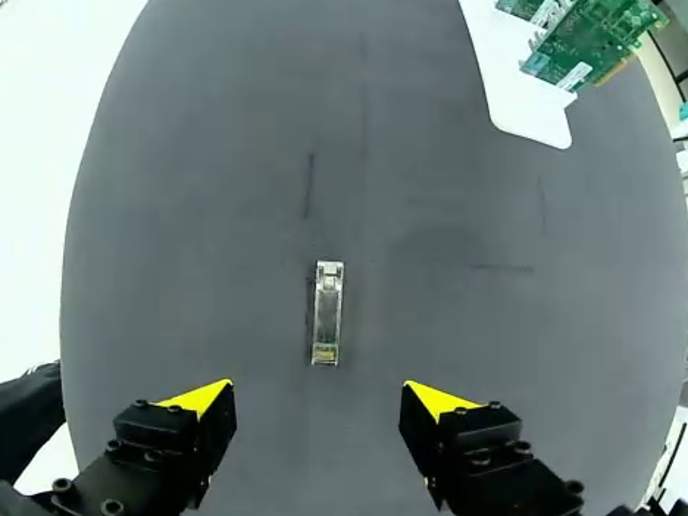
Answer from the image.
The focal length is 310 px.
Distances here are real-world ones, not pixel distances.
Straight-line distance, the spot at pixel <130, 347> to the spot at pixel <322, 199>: 15.7cm.
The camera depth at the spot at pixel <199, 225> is 17.3cm.
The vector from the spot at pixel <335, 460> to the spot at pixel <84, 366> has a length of 18.9cm.
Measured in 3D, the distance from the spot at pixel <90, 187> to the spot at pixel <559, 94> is 39.7cm.
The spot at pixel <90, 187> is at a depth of 16.9cm.
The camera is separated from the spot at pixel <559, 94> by 20.1cm.
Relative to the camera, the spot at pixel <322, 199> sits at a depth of 17.9cm.
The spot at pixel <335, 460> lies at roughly 16.2cm from the camera.
